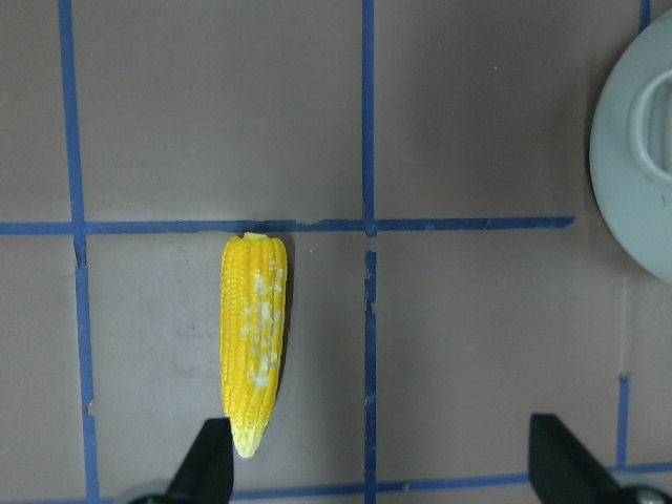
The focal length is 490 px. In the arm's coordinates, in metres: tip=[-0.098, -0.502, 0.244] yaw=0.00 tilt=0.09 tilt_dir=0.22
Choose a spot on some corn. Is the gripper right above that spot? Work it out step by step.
Corn: pixel (253, 257)
Going straight down, the gripper lands at: (326, 293)
Gap right in the image ≈ -0.059 m
Gap up in the image ≈ 0.036 m
Image right, in the arm's axes = (cos(yaw), sin(yaw)) = (cos(0.00), sin(0.00)) = (1.000, 0.000)
Image up, in the arm's axes = (-sin(yaw), cos(yaw)) = (0.000, 1.000)
Move = gap right × image right + gap up × image up = -0.059 × (1.000, 0.000) + 0.036 × (0.000, 1.000) = (-0.059, 0.036) m
Target = tip + move = (-0.098, -0.502) + (-0.059, 0.036) = (-0.157, -0.466) m
Distance to move = √((-0.059)² + 0.036²) = 0.069 m
Lined up (within 0.02 m)? 0.069 ≥ 0.02, so no
